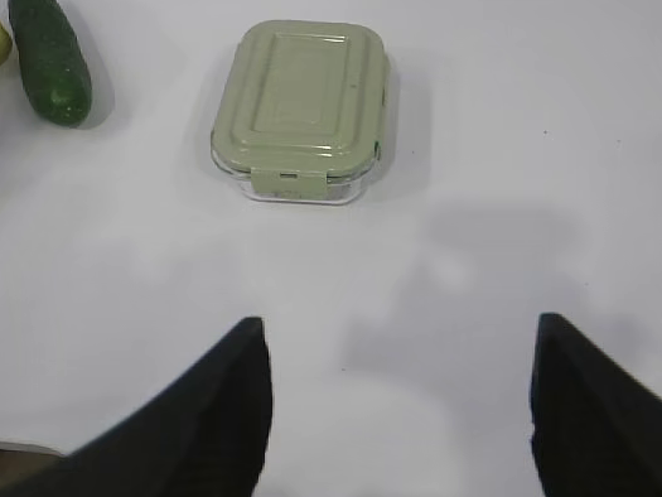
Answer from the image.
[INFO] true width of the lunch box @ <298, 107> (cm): 10.6
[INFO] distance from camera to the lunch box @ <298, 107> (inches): 15.4
